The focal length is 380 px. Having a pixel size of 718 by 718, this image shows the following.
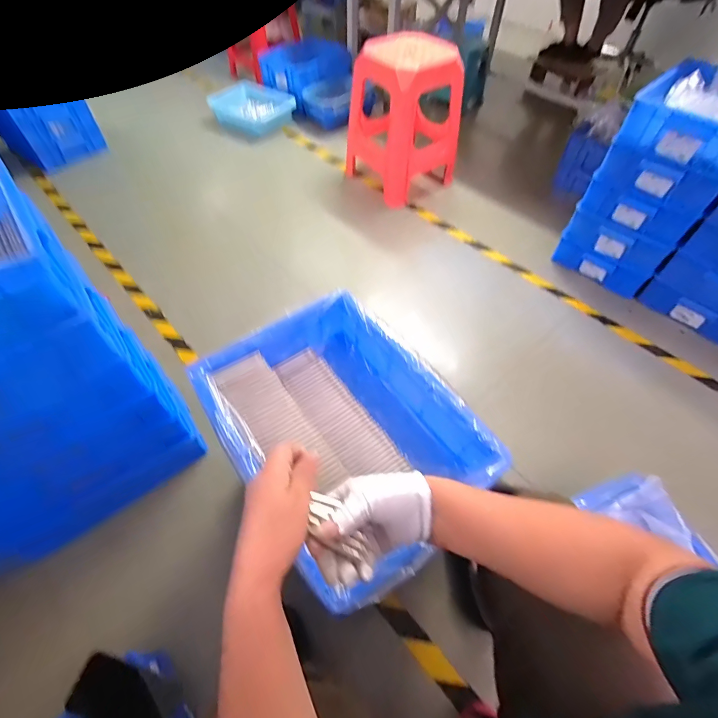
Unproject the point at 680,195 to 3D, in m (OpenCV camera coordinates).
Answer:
(0.824, -0.419, 0.968)

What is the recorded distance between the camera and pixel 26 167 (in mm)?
1625

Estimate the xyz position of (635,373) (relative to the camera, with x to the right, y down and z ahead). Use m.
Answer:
(0.834, 0.044, 1.141)

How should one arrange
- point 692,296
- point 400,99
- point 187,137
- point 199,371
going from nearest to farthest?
point 199,371
point 692,296
point 400,99
point 187,137

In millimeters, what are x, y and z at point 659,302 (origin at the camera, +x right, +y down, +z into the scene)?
(939, -176, 1181)

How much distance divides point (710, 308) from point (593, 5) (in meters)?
1.531

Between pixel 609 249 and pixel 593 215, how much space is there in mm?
123

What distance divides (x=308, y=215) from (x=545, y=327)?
1.002 metres

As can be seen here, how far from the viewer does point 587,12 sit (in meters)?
1.741

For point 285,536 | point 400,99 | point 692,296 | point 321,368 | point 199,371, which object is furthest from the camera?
point 400,99

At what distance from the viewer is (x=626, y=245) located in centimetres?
113.8

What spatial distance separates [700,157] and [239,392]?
1178mm

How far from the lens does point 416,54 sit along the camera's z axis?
3.981ft

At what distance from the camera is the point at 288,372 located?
2.271 ft

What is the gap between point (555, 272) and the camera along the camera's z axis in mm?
1341

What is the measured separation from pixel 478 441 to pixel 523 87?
2.225m

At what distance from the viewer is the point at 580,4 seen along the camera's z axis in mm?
1730

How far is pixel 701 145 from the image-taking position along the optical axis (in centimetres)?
89.1

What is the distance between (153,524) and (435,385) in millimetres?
697

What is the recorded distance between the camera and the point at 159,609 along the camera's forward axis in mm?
788

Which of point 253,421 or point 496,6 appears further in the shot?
point 496,6

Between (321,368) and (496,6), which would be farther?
(496,6)

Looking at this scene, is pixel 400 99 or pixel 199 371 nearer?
pixel 199 371
